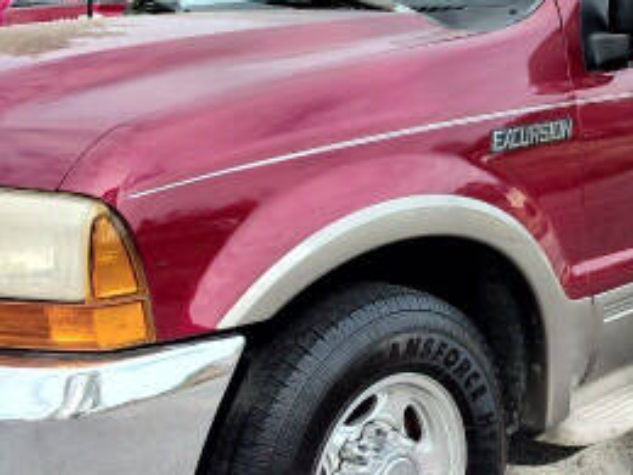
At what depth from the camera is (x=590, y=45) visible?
2551mm

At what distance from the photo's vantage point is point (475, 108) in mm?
2328

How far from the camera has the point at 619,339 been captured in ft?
9.14

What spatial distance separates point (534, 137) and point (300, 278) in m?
0.75

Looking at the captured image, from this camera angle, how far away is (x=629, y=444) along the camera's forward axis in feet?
11.1

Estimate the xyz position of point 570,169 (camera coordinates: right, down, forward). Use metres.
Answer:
(0.60, -0.16, 2.53)

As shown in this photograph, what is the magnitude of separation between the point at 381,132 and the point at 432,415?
0.65 metres

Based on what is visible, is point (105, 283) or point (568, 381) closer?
point (105, 283)

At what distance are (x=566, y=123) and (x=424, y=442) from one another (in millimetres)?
810

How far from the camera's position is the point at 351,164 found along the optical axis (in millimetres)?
2099

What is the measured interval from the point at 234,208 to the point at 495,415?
0.84m

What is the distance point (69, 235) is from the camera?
1.80 metres

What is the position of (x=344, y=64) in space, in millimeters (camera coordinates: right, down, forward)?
(59, -352, 2203)

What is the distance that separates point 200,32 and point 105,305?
0.82 meters

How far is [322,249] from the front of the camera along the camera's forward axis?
6.61 feet

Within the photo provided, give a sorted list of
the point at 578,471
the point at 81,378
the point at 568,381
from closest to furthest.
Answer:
the point at 81,378
the point at 568,381
the point at 578,471

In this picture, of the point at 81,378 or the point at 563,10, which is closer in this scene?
the point at 81,378

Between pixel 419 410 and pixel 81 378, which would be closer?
pixel 81 378

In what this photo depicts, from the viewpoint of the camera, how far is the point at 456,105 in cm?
230

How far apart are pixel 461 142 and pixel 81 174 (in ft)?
2.80

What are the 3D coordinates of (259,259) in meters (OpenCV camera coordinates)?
(-0.10, 0.04, 1.94)

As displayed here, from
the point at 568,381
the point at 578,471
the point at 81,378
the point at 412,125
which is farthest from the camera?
the point at 578,471

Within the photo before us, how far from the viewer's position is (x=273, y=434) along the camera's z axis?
197 centimetres
